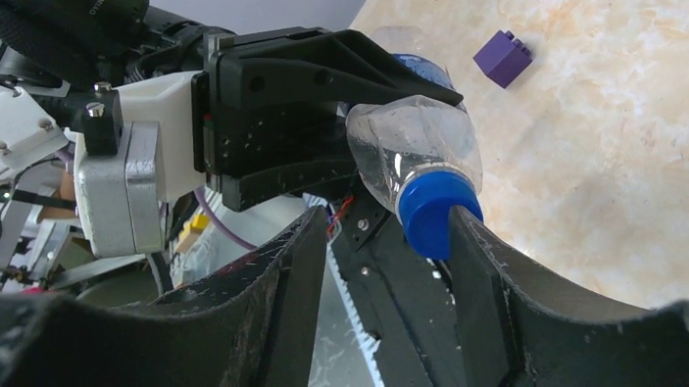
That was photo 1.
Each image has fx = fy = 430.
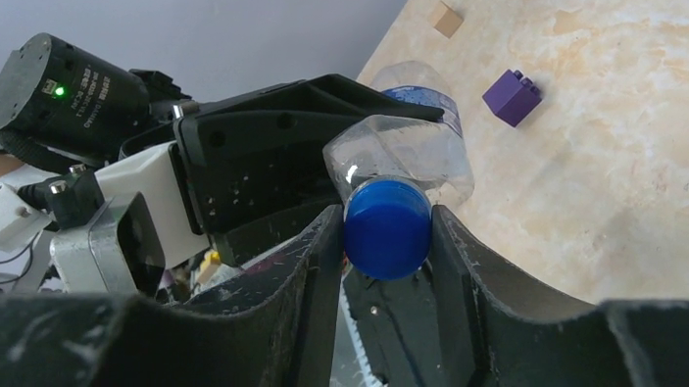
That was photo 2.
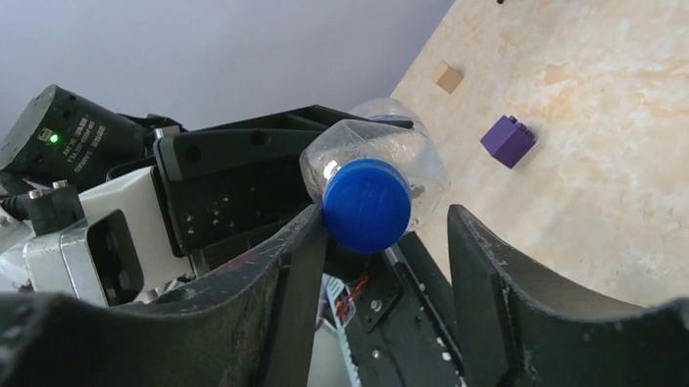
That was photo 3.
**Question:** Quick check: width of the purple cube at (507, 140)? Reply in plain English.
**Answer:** I'd estimate 44 mm.

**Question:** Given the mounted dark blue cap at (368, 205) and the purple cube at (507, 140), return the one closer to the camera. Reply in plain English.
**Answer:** the mounted dark blue cap

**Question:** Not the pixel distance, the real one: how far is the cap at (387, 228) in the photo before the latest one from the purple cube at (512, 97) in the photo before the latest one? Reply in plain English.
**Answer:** 290 mm or so.

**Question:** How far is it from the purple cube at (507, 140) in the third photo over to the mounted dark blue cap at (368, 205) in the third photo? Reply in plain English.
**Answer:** roughly 310 mm

